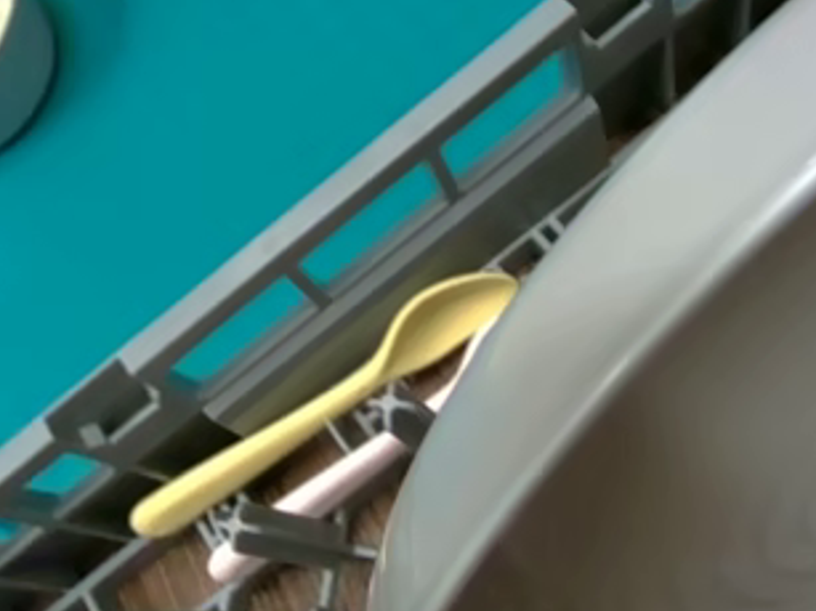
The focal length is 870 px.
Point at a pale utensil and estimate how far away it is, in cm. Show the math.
Location: (458, 306)
Opposite edges: (149, 536), (500, 273)
Size in the image = √((500 − 149)² + (536 − 273)²) = 439 px
True size ≈ 15.3 cm
Distance = focal length × true size ÷ size in the image = 870 × 15.3 ÷ 439 = 30.3 cm
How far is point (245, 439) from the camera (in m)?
0.302
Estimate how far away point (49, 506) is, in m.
0.279
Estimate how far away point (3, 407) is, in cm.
38.0
